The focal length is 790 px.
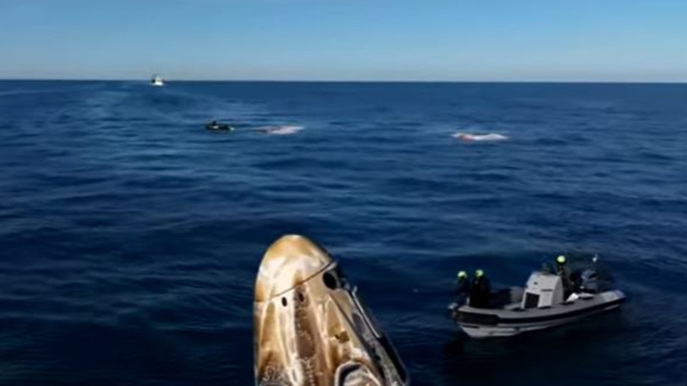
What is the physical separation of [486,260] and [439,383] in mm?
22162

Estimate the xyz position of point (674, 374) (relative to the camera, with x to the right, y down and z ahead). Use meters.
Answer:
(15.99, 8.79, 38.01)

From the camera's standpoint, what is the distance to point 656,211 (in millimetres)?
77319

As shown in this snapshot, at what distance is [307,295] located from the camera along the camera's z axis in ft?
92.3

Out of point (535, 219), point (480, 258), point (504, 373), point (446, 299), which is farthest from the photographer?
point (535, 219)

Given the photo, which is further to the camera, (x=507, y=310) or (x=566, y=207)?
(x=566, y=207)

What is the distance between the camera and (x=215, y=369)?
122 ft

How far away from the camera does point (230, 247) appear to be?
60.2m

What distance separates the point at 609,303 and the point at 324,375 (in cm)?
2311

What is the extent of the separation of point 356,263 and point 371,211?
778 inches

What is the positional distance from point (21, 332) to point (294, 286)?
20419 mm

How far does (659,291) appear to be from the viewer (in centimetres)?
5117

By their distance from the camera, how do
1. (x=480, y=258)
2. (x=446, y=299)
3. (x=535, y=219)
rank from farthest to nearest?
(x=535, y=219)
(x=480, y=258)
(x=446, y=299)

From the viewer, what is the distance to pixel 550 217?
7387 centimetres

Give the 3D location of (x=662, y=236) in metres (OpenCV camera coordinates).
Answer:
(26.81, 3.66, 66.18)

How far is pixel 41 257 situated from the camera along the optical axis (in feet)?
185

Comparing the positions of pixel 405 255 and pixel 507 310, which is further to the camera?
pixel 405 255

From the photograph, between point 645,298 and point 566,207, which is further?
point 566,207

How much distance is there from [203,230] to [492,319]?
31773mm

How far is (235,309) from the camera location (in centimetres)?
4596

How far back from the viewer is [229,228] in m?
67.0

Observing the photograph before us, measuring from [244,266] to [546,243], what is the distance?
24.5m

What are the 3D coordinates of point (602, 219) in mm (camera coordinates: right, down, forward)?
(24046, 2460, 73108)
